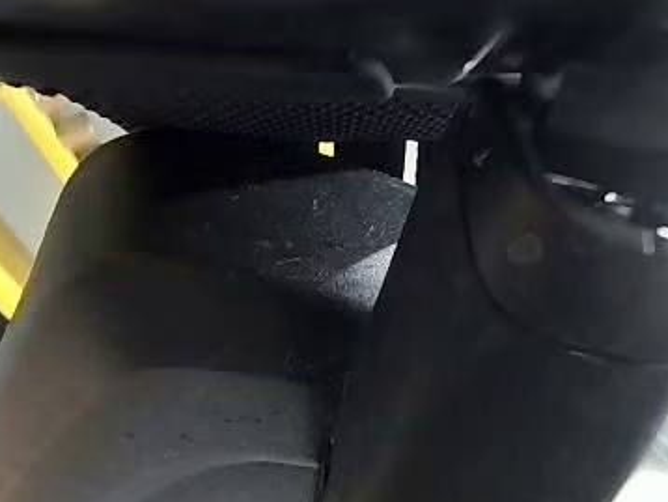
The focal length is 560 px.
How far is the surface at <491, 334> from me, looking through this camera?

Somewhere near 6.9 centimetres.

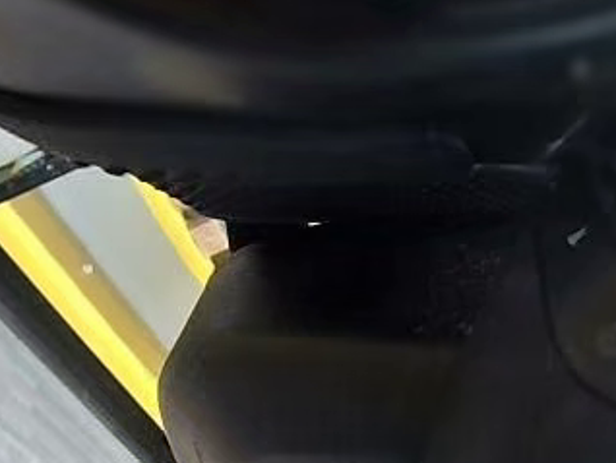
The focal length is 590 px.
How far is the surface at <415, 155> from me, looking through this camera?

Somewhere near 6.0 centimetres.

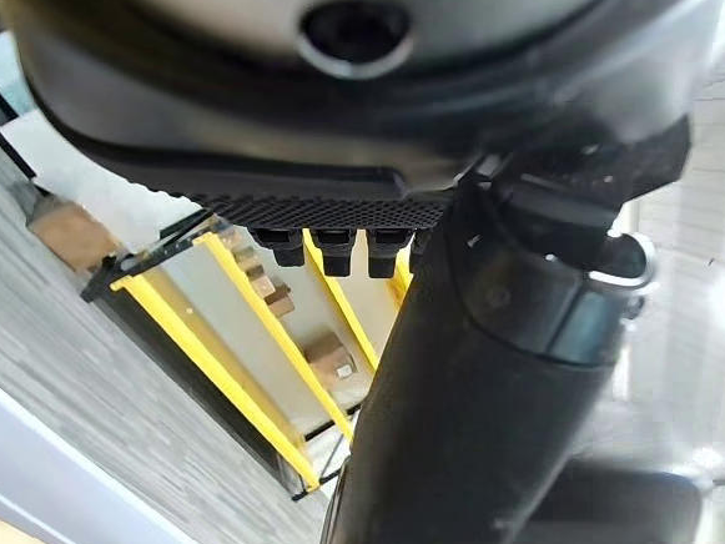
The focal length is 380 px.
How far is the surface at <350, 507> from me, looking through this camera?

Somewhere near 9.2 centimetres.

